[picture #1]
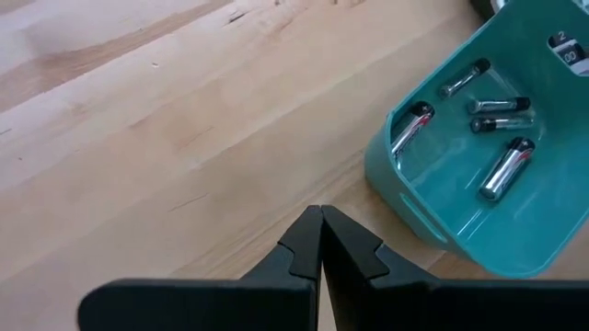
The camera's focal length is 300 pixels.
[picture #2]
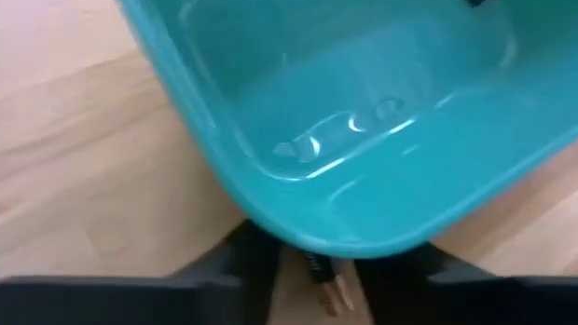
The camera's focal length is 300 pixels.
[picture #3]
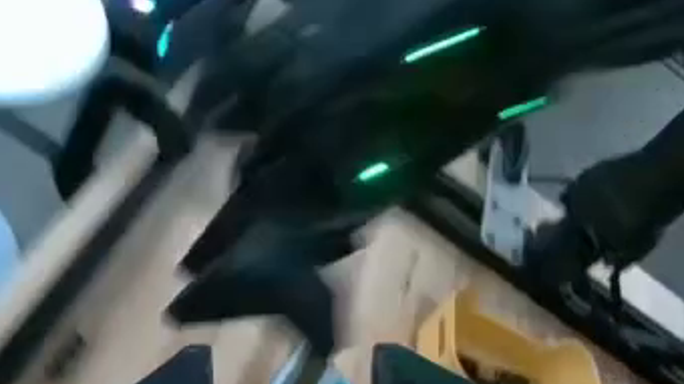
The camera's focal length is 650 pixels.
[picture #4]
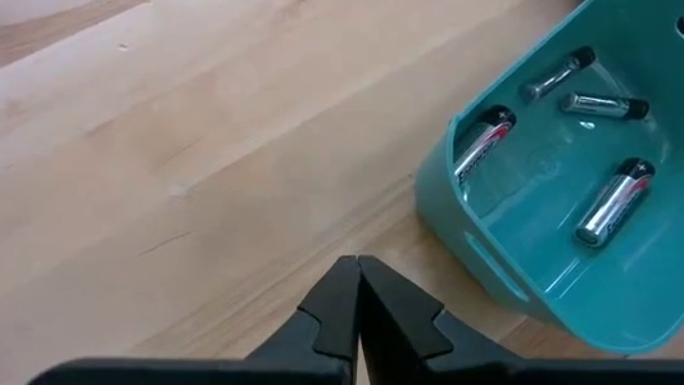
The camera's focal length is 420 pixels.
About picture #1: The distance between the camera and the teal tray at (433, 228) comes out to 15.2 centimetres.
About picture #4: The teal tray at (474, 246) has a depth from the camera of 15.6 centimetres.
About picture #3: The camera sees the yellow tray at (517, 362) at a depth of 60.1 centimetres.
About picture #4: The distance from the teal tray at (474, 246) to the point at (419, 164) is 6.2 centimetres.
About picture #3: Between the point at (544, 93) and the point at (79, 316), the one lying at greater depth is the point at (79, 316).
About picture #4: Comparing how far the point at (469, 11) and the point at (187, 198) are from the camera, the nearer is the point at (187, 198).
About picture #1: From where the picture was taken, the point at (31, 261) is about 16.6 centimetres away.
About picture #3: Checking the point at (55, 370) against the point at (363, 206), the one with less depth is the point at (363, 206).
